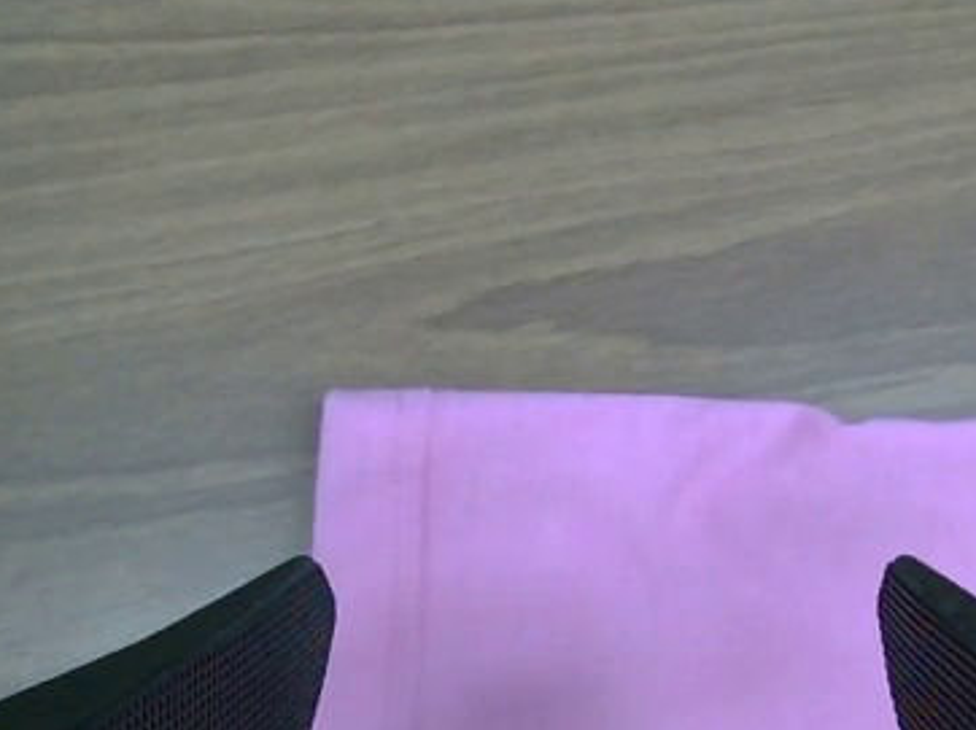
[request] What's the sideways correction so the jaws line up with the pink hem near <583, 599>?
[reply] left by 0.7 centimetres
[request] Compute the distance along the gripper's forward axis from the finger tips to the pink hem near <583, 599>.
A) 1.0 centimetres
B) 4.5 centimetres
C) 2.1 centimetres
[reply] B
